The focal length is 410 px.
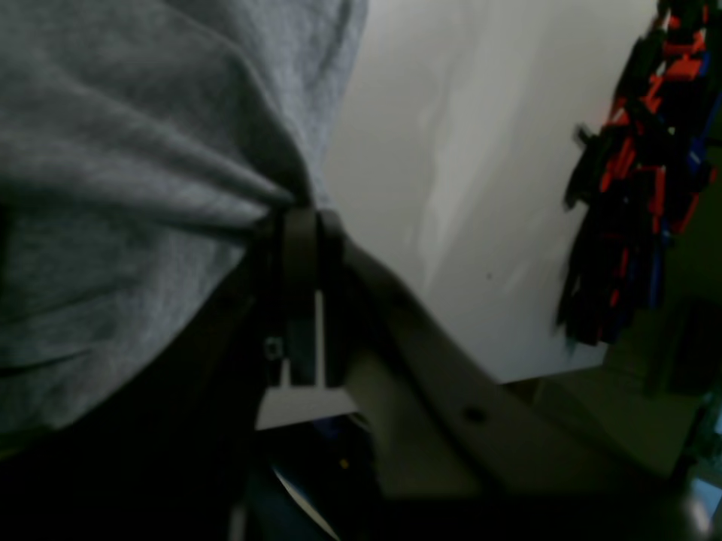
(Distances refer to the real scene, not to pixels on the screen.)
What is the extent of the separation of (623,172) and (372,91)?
0.39m

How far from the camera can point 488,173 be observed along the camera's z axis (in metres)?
0.37

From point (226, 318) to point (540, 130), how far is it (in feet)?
1.38

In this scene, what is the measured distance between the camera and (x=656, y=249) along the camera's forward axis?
0.56m

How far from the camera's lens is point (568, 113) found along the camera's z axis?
1.468 ft

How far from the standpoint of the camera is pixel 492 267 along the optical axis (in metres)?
0.43

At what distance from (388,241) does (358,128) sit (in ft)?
0.28

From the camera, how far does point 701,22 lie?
53.9 centimetres

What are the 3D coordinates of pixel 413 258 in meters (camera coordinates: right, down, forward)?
(0.039, -0.010, 0.326)

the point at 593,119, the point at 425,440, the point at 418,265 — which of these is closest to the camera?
the point at 425,440

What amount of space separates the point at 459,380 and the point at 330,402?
24.3 centimetres

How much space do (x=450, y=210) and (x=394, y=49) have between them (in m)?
0.14

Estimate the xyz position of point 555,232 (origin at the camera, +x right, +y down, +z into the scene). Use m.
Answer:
(0.225, -0.044, 0.511)

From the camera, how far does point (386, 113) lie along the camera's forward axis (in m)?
0.26

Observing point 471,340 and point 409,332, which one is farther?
point 471,340

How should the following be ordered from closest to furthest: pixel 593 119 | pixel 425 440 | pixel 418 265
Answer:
pixel 425 440 < pixel 418 265 < pixel 593 119

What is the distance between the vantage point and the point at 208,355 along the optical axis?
0.218 ft

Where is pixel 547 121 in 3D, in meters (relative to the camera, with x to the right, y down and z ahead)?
(0.179, -0.145, 0.422)

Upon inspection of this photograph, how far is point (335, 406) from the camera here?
297mm

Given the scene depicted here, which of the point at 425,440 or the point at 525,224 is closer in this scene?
the point at 425,440

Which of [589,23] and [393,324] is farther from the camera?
[589,23]

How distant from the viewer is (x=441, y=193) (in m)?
0.33

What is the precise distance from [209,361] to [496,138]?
35.6 cm
